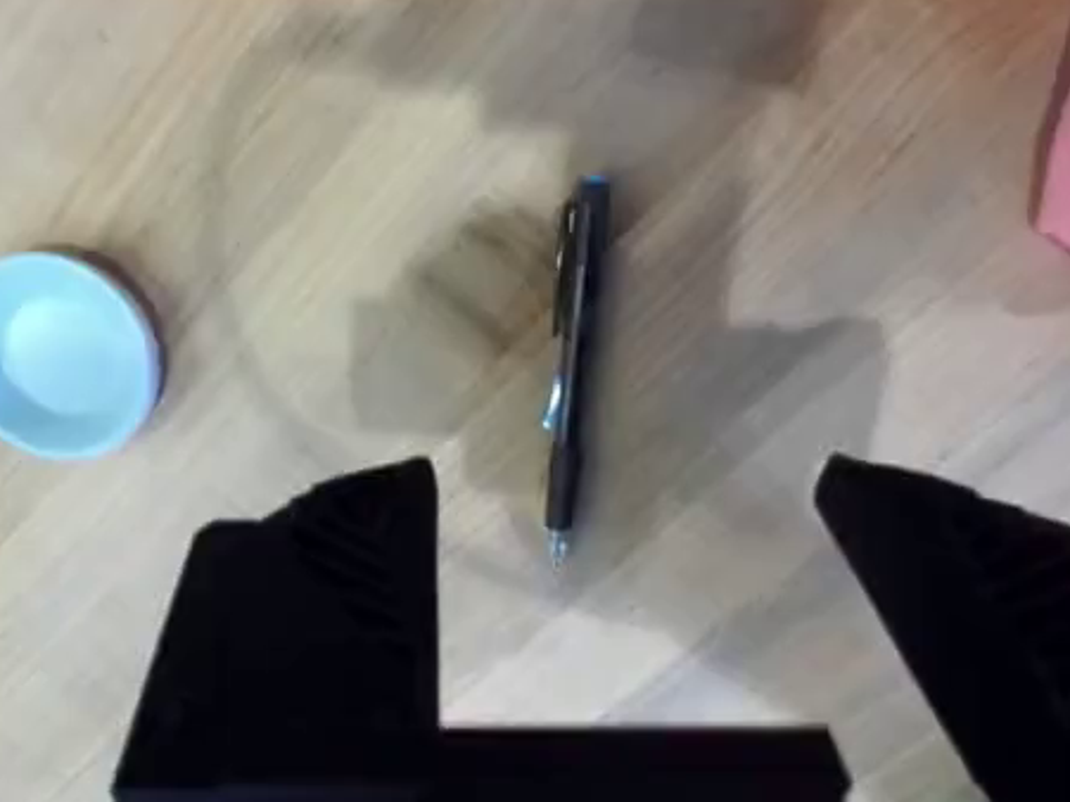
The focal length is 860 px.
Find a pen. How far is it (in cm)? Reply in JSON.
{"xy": [584, 214], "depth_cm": 29.1}
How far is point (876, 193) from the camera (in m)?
0.288
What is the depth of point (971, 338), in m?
0.298
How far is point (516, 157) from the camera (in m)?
0.298
